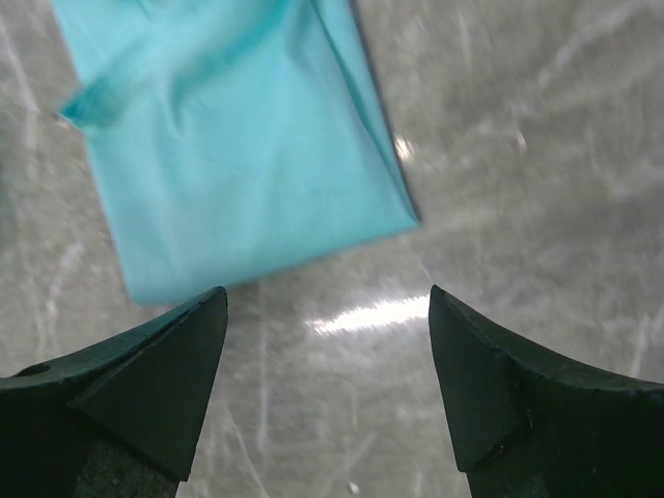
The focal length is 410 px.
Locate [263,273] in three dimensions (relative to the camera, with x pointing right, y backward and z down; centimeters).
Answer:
(-5.2, -27.1, 1.7)

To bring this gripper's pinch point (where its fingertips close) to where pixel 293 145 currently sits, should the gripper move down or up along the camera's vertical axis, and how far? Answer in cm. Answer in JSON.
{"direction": "up", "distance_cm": 7.6}

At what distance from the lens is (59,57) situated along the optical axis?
33.5 cm

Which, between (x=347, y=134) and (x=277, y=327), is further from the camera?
(x=277, y=327)

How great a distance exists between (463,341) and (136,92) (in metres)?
0.289

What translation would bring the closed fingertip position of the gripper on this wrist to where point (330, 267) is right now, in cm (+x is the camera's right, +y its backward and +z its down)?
(-0.1, -12.1, -0.5)

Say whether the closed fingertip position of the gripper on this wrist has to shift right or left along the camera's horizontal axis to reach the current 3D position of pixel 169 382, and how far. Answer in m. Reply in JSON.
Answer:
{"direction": "left", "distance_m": 0.037}

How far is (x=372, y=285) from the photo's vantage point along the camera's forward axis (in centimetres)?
26.1

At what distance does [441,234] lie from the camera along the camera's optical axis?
0.237 metres

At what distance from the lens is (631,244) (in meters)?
0.200

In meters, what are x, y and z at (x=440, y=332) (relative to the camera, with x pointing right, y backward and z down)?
(0.032, -0.129, 0.027)

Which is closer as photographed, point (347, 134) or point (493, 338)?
point (493, 338)

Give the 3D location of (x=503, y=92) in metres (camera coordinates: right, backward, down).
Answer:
(0.084, -0.210, -0.080)

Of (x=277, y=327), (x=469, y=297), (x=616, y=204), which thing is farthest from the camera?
(x=277, y=327)

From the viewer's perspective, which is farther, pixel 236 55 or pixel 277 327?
pixel 277 327

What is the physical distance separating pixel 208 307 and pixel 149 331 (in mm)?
28

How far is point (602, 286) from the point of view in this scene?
0.209 meters

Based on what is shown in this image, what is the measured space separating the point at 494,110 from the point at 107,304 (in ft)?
1.173

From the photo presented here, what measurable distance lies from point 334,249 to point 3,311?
425 millimetres

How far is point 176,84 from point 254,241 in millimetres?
119

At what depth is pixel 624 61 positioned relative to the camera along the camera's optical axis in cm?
18.8

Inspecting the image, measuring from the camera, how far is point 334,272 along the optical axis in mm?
270

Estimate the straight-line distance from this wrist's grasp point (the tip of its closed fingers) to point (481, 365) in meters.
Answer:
0.069

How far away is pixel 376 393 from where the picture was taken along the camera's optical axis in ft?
0.905

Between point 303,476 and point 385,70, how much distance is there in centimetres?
29.9

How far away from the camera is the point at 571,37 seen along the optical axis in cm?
19.4

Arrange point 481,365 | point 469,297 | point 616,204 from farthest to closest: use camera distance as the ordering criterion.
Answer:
point 469,297 > point 616,204 > point 481,365
